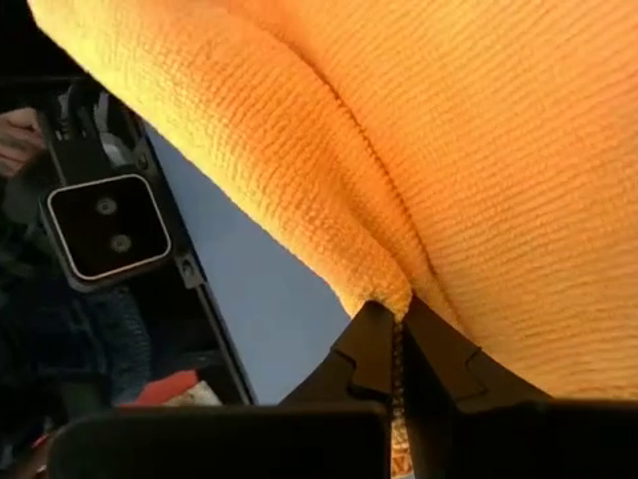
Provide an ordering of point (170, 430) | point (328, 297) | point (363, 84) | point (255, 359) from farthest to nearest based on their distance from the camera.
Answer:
point (255, 359), point (328, 297), point (363, 84), point (170, 430)

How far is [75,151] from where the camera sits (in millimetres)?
212

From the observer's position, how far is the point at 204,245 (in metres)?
0.215

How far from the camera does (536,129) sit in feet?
0.291

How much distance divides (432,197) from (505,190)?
0.019 metres

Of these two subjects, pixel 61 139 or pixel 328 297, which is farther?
pixel 61 139

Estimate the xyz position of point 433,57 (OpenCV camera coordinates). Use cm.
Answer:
(2.7, -4.3, 10.1)

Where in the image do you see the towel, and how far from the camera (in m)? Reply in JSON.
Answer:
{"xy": [378, 282], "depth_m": 0.102}

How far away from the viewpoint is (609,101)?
0.079m

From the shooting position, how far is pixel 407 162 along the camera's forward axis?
112mm

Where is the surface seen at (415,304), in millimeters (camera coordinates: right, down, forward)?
(22, 15, 98)

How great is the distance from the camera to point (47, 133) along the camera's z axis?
0.212m

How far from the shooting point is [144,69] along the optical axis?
0.119 metres

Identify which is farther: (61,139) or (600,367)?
(61,139)

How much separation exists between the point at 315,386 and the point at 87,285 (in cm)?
16.6

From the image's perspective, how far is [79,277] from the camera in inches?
7.60

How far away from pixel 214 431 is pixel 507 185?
83mm
